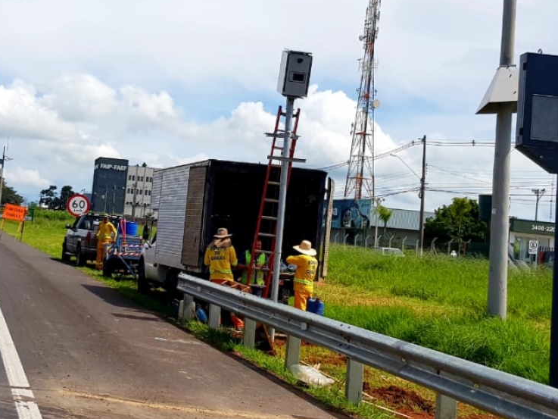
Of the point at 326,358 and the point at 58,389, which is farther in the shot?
the point at 326,358

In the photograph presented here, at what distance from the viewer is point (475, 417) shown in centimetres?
845

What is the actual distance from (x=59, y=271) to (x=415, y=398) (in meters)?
15.3

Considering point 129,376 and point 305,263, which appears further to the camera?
point 305,263

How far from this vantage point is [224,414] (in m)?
7.25

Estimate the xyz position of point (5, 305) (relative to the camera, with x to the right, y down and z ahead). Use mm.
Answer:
(-4631, 1630, 13161)

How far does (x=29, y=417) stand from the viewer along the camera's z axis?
640cm

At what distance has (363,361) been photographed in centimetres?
814

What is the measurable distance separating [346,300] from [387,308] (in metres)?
4.73

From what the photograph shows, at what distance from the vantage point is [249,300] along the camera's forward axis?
11.0m

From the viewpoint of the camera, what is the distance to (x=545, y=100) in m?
6.20

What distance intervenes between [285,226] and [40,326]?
225 inches

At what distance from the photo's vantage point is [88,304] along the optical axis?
14.7 m

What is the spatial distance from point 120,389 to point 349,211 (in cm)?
5052

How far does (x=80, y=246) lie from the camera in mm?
25599

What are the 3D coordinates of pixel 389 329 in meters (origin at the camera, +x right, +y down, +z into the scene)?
(1.77, 1.92, 12.73)

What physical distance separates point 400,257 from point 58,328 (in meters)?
23.1

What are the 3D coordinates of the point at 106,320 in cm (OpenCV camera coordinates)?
(-282, 181, 1278)

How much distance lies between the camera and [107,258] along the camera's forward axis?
21331 mm

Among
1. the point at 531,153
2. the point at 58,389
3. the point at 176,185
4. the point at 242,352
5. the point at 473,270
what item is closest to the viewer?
the point at 531,153

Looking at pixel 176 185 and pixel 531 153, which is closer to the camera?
pixel 531 153

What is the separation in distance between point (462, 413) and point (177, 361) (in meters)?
3.42

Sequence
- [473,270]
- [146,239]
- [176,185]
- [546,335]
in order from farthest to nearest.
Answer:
1. [473,270]
2. [146,239]
3. [176,185]
4. [546,335]
